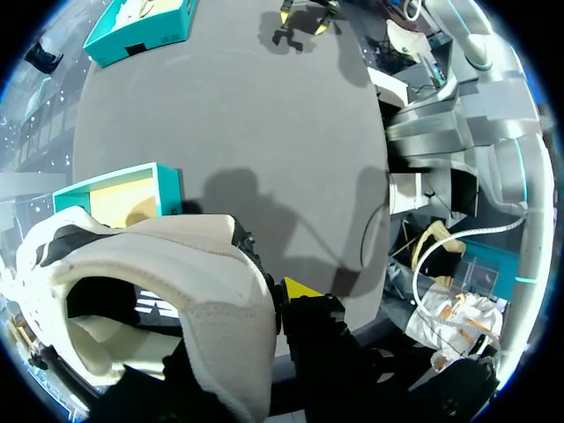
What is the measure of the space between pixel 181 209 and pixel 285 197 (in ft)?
0.800

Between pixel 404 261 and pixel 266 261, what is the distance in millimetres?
1703

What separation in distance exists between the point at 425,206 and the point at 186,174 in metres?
1.344

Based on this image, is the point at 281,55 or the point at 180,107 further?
the point at 281,55

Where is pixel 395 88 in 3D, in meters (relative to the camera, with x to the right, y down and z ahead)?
(0.717, -0.737, 0.769)

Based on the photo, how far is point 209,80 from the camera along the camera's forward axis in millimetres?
359

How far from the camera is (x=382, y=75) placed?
0.735 metres

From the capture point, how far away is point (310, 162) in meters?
0.453

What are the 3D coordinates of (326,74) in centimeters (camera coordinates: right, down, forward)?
(15.1, -40.8, 43.5)

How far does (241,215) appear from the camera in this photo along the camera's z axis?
42.5 centimetres

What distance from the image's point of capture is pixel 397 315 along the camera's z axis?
90.0cm

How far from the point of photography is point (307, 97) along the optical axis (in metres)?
0.429

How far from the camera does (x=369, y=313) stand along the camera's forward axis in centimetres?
59.6

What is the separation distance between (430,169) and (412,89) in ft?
1.821

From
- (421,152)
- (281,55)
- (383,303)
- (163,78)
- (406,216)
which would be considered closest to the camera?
(163,78)

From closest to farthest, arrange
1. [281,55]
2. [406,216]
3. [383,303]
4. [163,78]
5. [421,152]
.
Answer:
[163,78]
[281,55]
[421,152]
[383,303]
[406,216]

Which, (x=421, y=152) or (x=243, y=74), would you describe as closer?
(x=243, y=74)

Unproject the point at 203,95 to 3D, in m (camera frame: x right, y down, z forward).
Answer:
(-0.175, -0.277, 0.362)

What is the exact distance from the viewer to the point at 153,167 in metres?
0.239

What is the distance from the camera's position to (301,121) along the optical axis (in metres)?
0.434

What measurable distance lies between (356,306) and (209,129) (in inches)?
28.20

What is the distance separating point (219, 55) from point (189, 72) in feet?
0.305

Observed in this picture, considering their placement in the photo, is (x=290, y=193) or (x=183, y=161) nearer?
(x=183, y=161)
